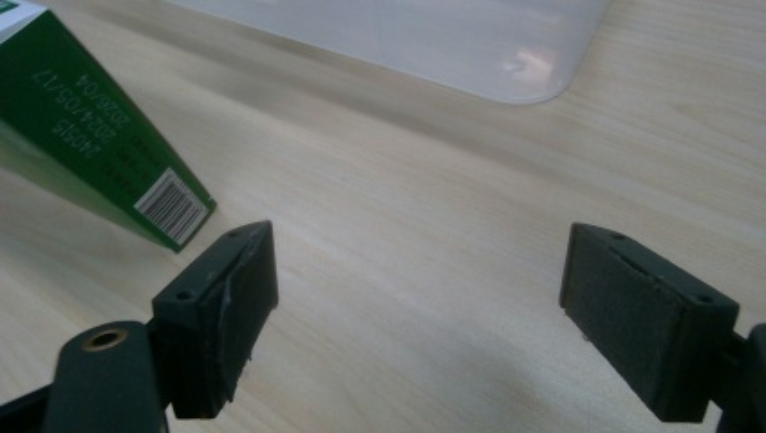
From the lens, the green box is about one hundred nine millimetres away.
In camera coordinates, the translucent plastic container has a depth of two hundred twenty-four millimetres.
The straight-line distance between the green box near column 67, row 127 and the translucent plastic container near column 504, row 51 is two hundred eight millimetres.
